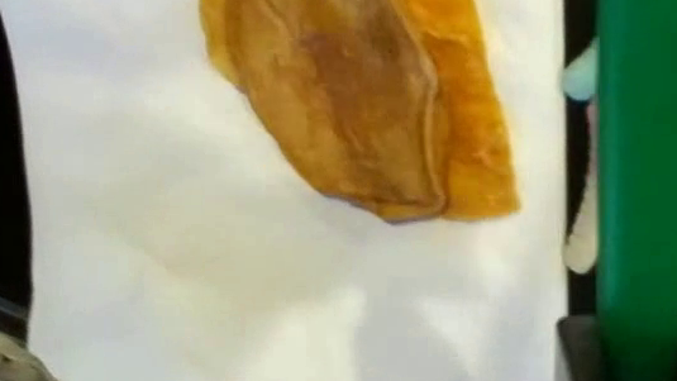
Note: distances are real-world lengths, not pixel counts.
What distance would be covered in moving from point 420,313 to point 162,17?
0.118m

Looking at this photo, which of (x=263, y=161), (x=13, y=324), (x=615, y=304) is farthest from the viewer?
(x=13, y=324)

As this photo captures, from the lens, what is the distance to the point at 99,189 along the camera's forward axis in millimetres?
311

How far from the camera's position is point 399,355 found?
11.62 inches

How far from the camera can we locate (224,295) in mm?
306

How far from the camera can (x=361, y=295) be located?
0.966 feet

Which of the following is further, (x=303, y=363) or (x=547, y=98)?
(x=303, y=363)

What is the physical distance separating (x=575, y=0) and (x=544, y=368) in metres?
0.112

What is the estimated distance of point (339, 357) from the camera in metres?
0.300

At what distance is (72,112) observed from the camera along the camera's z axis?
308mm

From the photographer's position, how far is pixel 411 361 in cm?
29.5

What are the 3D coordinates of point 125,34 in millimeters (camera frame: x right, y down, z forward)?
(-63, -46, 298)

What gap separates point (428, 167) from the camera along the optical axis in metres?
0.268

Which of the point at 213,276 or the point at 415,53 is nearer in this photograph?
the point at 415,53

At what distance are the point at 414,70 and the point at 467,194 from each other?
4.0cm

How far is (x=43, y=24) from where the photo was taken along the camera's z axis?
1.000 feet

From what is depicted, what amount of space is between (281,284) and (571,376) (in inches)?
6.56

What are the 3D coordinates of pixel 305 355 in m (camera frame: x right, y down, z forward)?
(-0.010, 0.054, 0.303)

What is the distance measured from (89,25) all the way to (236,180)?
0.063m

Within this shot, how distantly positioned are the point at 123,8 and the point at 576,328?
0.190 m

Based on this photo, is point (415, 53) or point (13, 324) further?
point (13, 324)

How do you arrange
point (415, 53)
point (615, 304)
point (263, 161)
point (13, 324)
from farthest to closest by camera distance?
point (13, 324)
point (263, 161)
point (415, 53)
point (615, 304)

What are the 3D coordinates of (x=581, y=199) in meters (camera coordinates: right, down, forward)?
(0.072, 0.002, 0.271)
